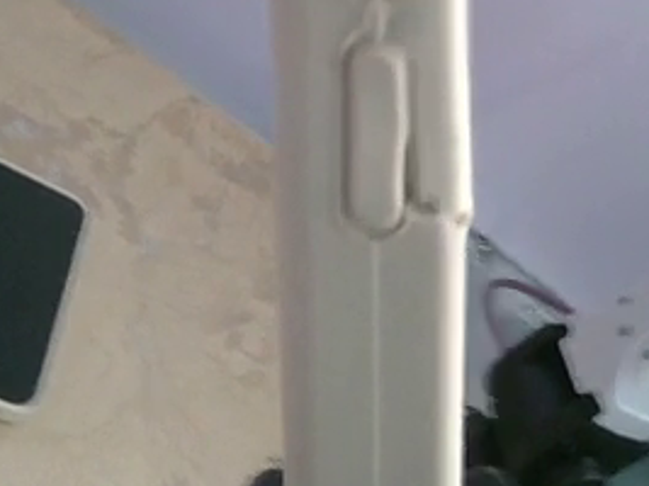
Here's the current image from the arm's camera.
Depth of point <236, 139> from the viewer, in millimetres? ~716 millimetres
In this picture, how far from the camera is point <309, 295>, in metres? ~0.067 metres
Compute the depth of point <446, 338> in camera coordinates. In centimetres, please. ~6.8 centimetres
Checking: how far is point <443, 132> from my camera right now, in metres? ~0.063 metres
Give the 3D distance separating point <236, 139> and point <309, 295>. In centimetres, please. ~65.7 centimetres
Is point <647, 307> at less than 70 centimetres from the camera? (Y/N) Y
